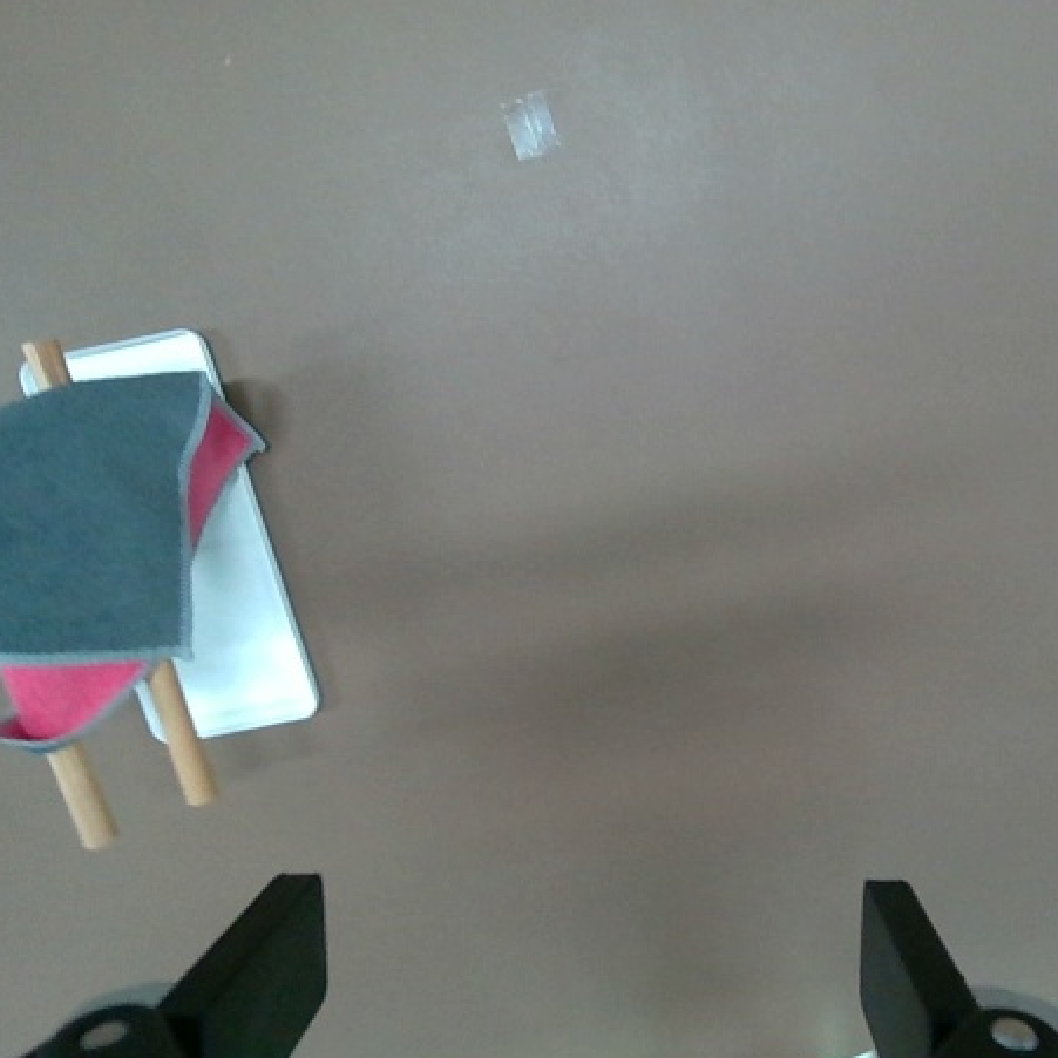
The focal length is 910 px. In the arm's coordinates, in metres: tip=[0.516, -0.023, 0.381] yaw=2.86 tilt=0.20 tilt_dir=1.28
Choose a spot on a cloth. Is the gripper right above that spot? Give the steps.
Cloth: pixel (71, 496)
Where the gripper would land: (636, 473)
Gap right in the picture ≈ -0.259 m
Gap up in the picture ≈ 0.018 m (measured parallel to the ground, though from here the point appears below the landing spot)
Picture right, in the arm's axes = (cos(yaw), sin(yaw)) = (cos(2.86), sin(2.86)) = (-0.961, 0.278)
Picture up, in the arm's axes = (-sin(yaw), cos(yaw)) = (-0.278, -0.961)
Move = gap right × picture right + gap up × picture up = -0.259 × (-0.961, 0.278) + 0.018 × (-0.278, -0.961) = (0.244, -0.089) m
Target = tip + move = (0.516, -0.023) + (0.244, -0.089) = (0.760, -0.112) m
Distance to move = √(0.244² + (-0.089)²) = 0.260 m
Lined up (within 0.02 m)? 0.260 ≥ 0.02, so no
